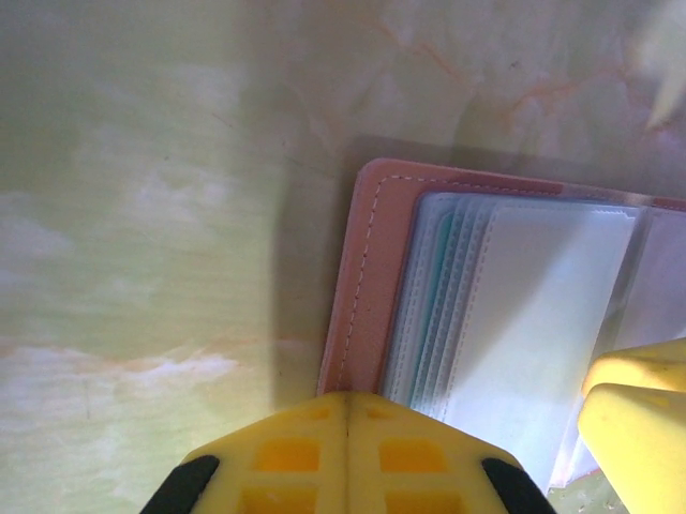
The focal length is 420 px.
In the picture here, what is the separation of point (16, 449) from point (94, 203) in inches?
1.63

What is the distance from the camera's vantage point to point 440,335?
0.301ft

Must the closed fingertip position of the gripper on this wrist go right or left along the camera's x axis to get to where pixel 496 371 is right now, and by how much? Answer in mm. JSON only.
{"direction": "right", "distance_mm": 36}

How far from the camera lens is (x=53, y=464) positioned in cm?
6.9

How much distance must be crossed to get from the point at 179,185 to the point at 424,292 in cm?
5.2

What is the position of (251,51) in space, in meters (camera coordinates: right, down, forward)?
(-0.014, -0.032, 0.065)

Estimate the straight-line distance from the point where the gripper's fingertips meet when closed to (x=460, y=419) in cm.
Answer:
2.9

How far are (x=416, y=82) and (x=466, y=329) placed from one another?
0.053 metres

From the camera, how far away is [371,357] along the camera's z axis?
91mm

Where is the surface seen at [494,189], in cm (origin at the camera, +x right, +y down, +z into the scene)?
(3.4, -1.5, 9.6)

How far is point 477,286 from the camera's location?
0.297 ft

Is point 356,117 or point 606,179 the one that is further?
point 606,179

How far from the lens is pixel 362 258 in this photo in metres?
0.084

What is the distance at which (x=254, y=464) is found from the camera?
6.5cm

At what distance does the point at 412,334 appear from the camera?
9.1 centimetres

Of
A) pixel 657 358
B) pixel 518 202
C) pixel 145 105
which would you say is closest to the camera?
pixel 145 105

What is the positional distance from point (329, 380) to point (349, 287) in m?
0.021

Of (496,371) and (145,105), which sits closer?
(145,105)

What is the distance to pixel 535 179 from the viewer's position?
104mm

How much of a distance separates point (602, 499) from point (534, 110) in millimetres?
203

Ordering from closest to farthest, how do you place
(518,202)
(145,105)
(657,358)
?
(145,105) < (518,202) < (657,358)

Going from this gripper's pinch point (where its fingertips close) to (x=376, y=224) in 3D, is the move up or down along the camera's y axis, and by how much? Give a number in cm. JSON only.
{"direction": "up", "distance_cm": 3.6}

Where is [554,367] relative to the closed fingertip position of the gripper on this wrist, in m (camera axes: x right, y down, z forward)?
(0.056, 0.000, 0.018)

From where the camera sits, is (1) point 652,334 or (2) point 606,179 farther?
(1) point 652,334

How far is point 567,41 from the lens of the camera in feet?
0.318

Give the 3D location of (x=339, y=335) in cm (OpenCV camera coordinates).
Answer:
(-0.1, 1.6, 8.7)

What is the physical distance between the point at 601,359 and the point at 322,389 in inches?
3.47
